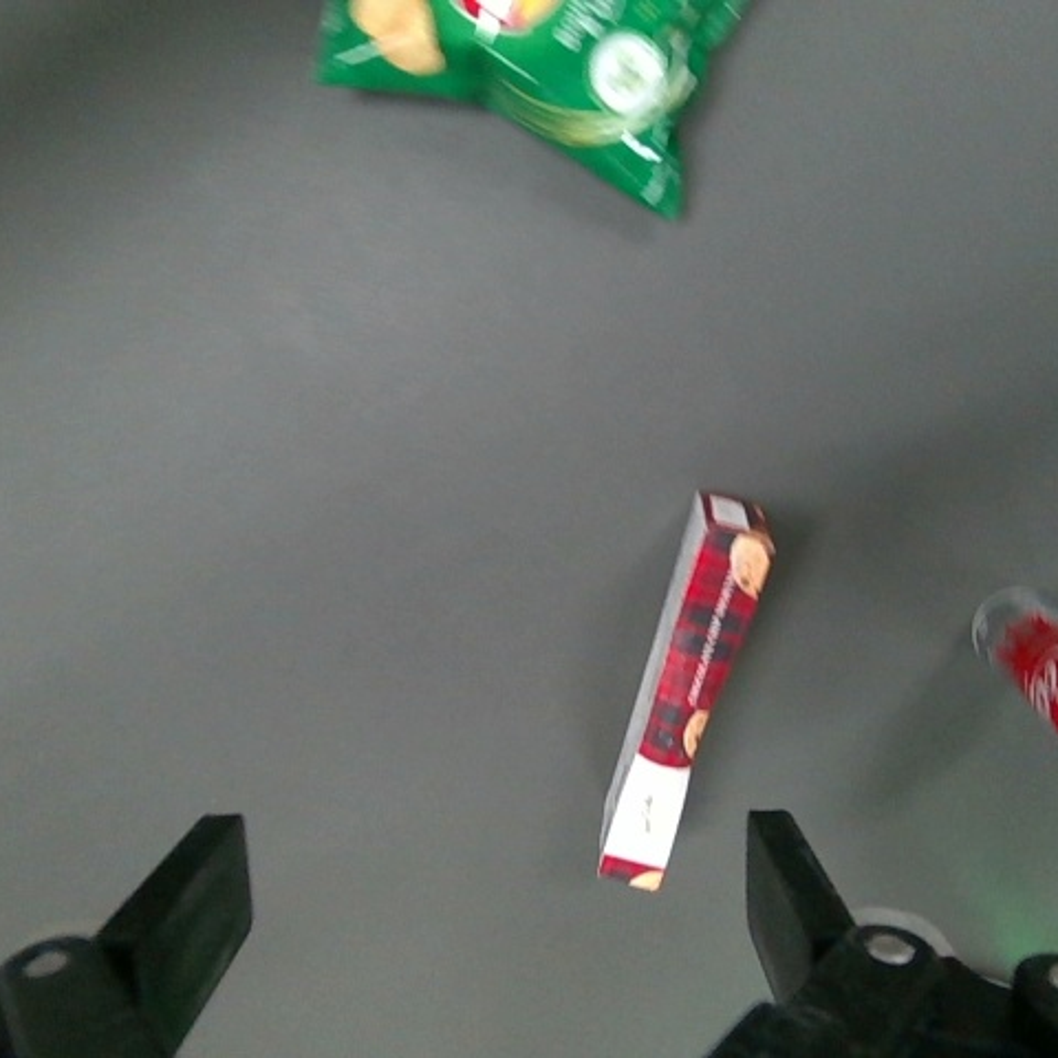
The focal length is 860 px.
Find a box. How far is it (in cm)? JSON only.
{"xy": [726, 552], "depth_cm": 46.6}
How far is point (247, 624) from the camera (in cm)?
59.6
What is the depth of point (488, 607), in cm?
57.9
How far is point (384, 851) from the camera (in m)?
0.637
